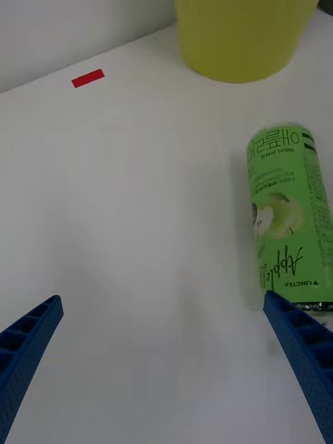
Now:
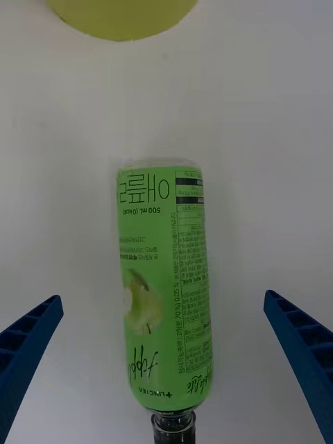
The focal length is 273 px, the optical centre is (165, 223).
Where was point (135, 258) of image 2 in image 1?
[275, 183]
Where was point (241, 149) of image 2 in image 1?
out of view
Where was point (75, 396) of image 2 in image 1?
[199, 334]
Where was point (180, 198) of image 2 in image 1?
[306, 144]
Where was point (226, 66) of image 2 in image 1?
[313, 95]
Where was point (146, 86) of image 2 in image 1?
[255, 107]
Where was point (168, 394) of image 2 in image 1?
[315, 283]
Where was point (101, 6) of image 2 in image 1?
[233, 58]
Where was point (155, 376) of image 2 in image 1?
[301, 268]
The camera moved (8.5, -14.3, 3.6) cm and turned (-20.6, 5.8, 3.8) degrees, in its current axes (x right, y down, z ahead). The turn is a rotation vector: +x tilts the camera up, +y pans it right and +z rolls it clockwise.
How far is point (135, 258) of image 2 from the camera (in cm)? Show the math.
Same point in image 1: (275, 183)
Lens distortion: small
Without the rotation = (275, 183) rotated by (20.6, -5.8, -3.8) degrees = (249, 68)
Disparity in y = 68 - 258 = -190 px
Pixels from centre = 68 - 223 = -155 px
Depth = (focal length × move down - pixels from centre × move ahead) / disparity = (273 × (-14.3) - (-155) × 3.6) / (-190) = (-3903.9 - (-558)) / (-190) = -3345.9 / (-190) = 17.6 cm
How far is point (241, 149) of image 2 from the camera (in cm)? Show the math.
Same point in image 1: out of view, so can't triangulate
Depth by eye ≈ 23.0 cm
